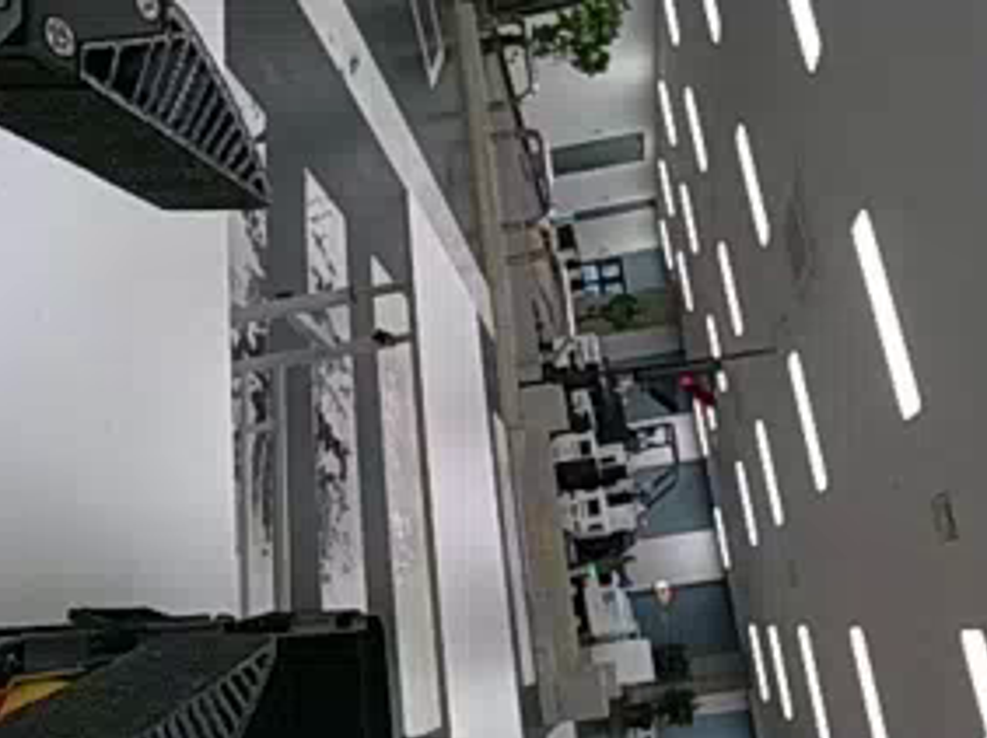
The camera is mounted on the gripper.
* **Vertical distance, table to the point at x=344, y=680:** 12.5 cm.
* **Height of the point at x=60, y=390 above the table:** 0.0 cm.
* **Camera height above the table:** 35.2 cm.
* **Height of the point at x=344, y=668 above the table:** 12.5 cm.
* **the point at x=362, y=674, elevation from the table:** 13.8 cm.
